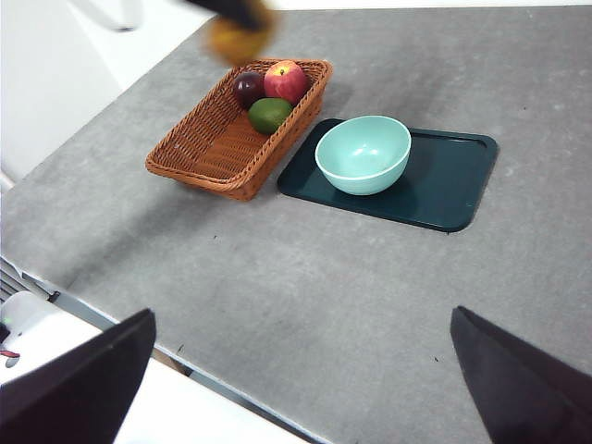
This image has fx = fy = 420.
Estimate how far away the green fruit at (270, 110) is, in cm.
64.0
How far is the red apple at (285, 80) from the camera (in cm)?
66.8
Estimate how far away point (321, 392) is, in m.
0.399
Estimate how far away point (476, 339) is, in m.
0.106
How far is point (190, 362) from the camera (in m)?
0.458
